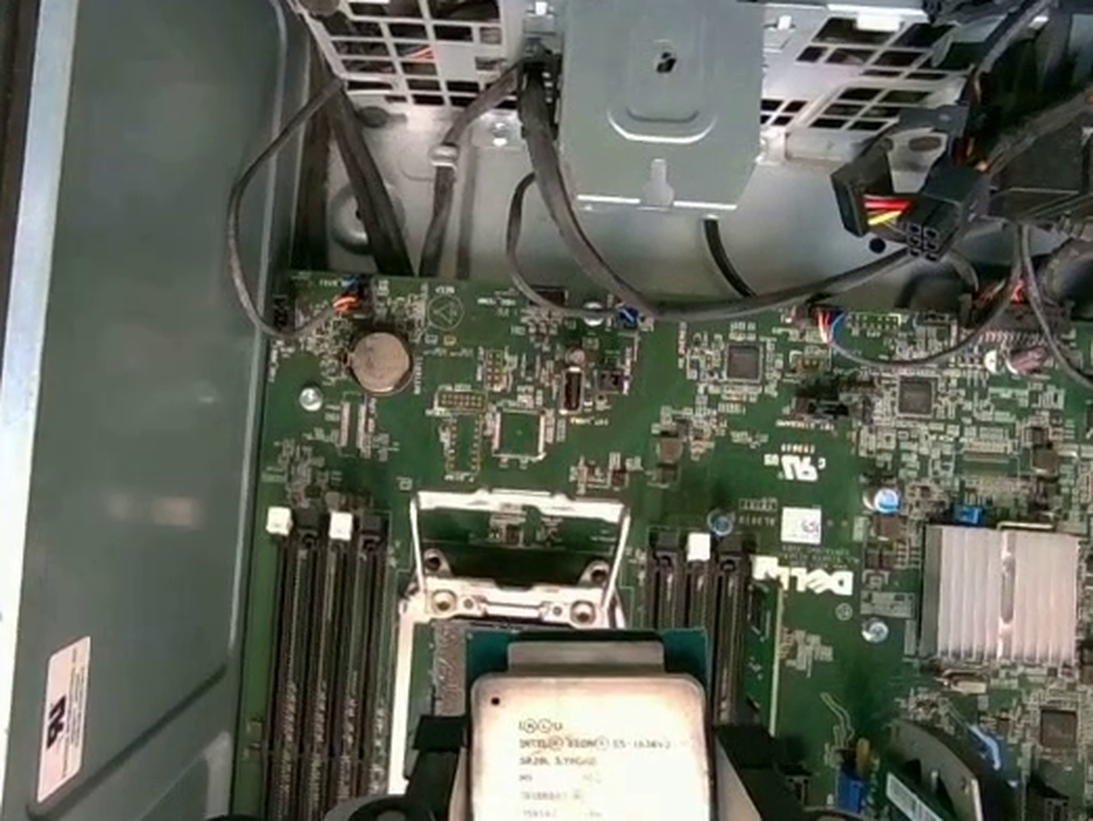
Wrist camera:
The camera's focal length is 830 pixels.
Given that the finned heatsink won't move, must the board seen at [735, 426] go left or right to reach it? right
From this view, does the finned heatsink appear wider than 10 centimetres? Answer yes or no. no
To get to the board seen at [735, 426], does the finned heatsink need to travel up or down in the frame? up
